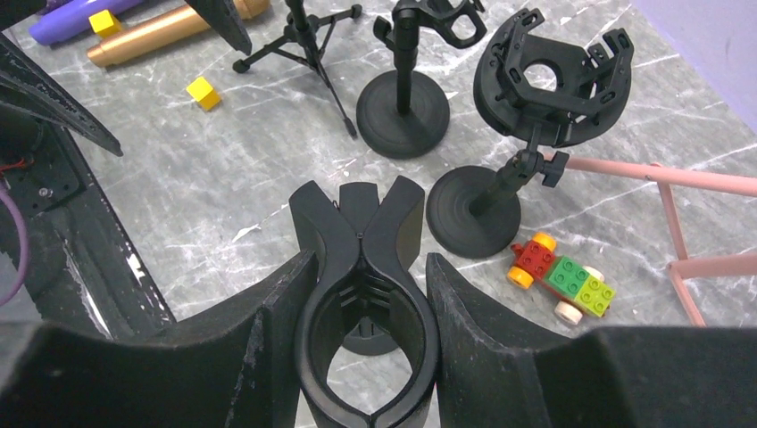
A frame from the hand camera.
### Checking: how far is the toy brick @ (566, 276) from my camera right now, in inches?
15.7in

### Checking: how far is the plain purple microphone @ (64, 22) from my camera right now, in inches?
19.1in

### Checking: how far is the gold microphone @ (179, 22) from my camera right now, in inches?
18.9in

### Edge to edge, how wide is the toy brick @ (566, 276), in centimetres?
3.5cm

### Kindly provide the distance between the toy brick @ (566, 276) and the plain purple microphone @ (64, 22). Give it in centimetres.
67.5cm

